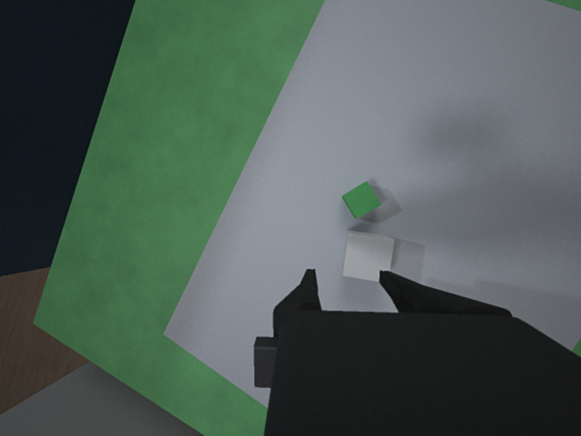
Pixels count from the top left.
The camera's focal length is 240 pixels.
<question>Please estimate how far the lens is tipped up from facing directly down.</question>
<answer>11°</answer>
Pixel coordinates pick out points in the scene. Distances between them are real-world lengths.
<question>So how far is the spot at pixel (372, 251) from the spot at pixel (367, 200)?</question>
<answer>4.8cm</answer>
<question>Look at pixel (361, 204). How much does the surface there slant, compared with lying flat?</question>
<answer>0°</answer>
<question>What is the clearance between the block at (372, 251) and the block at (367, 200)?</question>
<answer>1.4cm</answer>
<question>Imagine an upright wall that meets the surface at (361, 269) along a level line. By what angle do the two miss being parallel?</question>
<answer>90°</answer>
